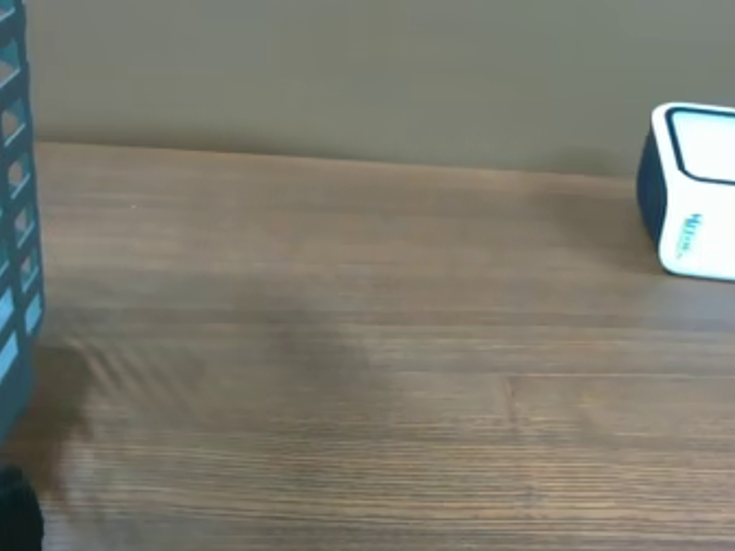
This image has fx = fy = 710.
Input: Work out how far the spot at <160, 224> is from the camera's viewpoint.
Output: 20.3 in.
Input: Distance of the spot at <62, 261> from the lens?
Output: 18.4 in.
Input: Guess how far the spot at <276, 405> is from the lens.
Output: 14.3 in.
